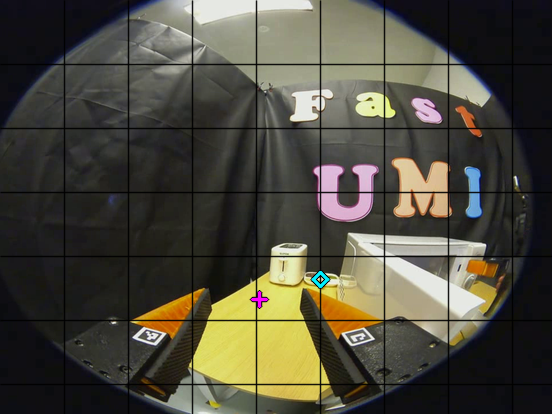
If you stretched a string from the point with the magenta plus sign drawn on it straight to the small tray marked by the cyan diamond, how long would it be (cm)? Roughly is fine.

32 cm

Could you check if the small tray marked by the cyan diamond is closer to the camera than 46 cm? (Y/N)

N

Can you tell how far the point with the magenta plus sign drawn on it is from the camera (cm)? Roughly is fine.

50 cm

